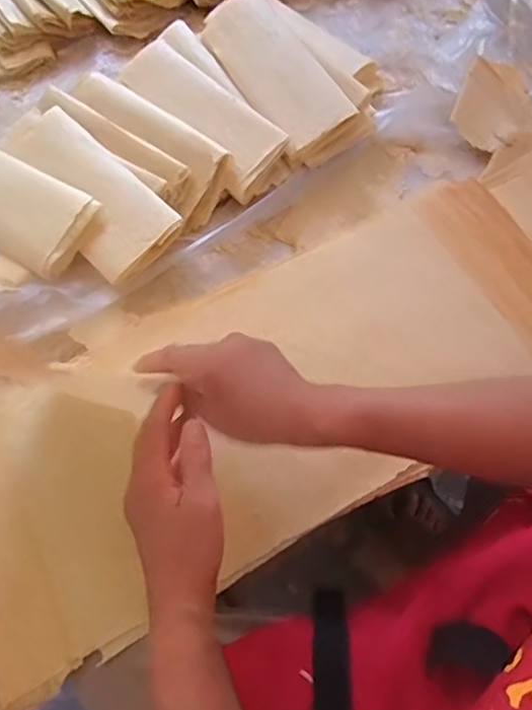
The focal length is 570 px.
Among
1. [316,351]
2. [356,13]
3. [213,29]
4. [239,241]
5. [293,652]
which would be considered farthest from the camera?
[356,13]

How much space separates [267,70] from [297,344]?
371 millimetres

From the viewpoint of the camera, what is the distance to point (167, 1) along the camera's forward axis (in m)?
0.845

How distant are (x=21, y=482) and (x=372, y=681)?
14.64 inches

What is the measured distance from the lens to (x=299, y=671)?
1.632 ft

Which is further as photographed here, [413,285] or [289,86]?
[289,86]

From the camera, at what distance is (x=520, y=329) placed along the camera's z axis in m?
0.611

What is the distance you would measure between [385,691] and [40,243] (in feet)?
1.824

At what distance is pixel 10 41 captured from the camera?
829mm

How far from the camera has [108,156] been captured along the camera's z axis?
2.288 feet

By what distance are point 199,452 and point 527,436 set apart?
218 millimetres

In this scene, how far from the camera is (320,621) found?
56.0 centimetres

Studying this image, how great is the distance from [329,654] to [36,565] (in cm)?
27.6

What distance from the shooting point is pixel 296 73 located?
2.294 ft

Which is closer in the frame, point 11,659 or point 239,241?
point 11,659

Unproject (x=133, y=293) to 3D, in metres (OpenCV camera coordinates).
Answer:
(-0.147, -0.071, 0.652)

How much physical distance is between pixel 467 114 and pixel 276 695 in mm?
678

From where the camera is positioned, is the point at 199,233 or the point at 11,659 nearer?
the point at 11,659

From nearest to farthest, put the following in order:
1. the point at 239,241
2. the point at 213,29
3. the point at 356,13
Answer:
the point at 239,241 < the point at 213,29 < the point at 356,13

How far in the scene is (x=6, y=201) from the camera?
683 millimetres

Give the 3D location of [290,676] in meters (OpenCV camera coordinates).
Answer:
(0.022, 0.265, 0.495)

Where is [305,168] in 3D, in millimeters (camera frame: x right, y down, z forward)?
(50, -233, 699)

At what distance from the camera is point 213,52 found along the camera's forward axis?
778 mm
